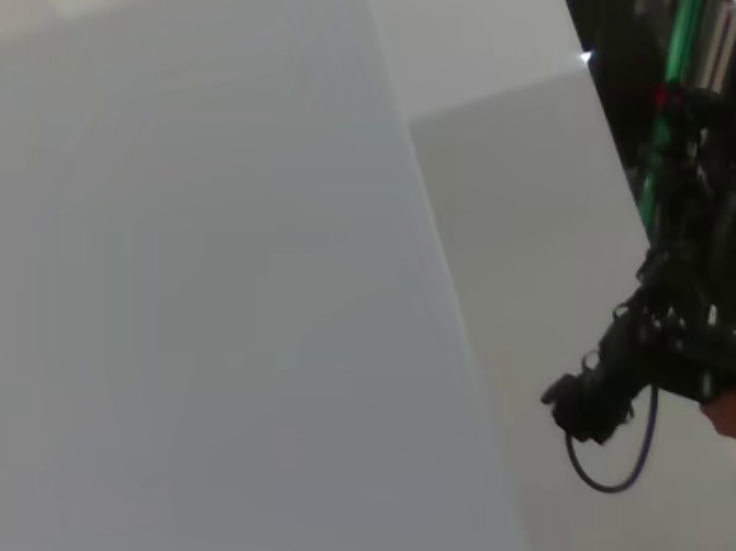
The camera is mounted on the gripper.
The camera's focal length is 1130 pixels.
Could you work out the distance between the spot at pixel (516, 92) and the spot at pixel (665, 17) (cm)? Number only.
435.3
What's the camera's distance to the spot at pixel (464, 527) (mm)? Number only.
824
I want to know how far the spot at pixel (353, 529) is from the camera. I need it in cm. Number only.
83.0
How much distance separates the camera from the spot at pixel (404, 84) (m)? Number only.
2.194
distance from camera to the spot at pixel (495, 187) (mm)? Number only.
2108
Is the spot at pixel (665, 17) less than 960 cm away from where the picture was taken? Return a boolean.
true
